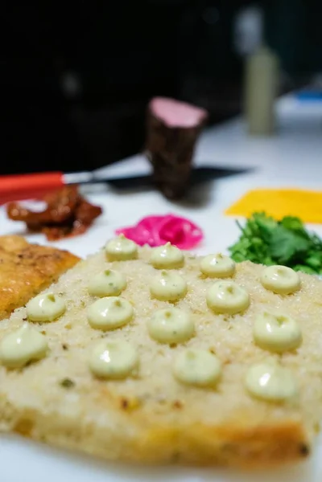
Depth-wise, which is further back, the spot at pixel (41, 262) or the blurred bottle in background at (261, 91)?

The blurred bottle in background at (261, 91)

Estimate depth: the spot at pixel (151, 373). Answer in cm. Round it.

71 centimeters

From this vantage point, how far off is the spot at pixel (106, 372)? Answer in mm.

704 millimeters

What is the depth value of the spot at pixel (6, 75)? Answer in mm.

1814 millimeters

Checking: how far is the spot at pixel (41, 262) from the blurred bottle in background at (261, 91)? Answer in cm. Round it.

93 centimeters

